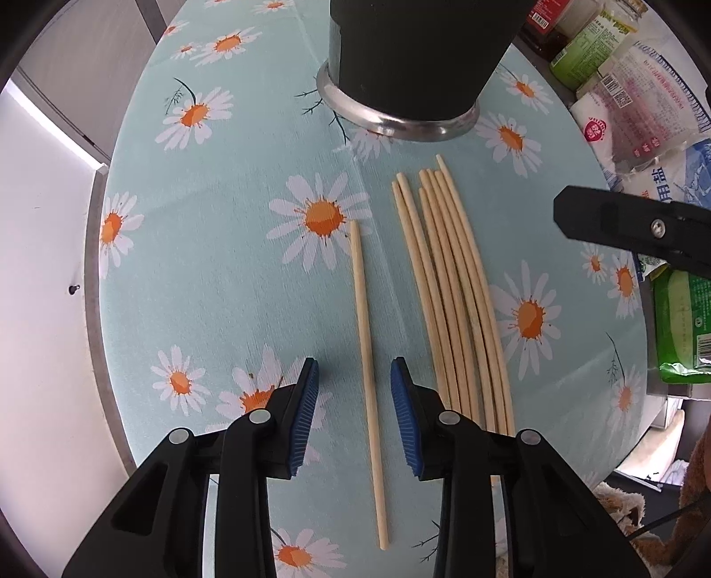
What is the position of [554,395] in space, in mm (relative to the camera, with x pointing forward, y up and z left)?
(138, -64, -129)

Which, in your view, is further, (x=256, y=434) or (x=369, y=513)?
(x=369, y=513)

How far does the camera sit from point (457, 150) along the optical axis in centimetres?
15.0

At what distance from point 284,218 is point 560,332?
0.597ft

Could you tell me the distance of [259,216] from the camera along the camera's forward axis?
0.134 m

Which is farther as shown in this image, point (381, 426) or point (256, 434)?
point (381, 426)

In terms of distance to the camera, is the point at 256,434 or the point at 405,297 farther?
the point at 405,297

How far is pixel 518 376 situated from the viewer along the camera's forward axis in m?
0.137

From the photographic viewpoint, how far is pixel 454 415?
0.078 metres

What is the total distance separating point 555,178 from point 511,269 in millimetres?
99

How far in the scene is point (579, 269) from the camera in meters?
0.150

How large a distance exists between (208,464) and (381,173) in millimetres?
155

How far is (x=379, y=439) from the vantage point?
12.6 cm

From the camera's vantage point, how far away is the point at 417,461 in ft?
0.221

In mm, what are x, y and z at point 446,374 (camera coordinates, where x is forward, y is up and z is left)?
(131, -39, -45)

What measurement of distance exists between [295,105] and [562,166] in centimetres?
21.0

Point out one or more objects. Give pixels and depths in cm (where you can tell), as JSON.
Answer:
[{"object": "single wooden chopstick", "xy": [367, 369], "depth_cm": 13.0}, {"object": "green packet", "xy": [680, 328]}]

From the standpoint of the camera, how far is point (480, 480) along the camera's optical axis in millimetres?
51
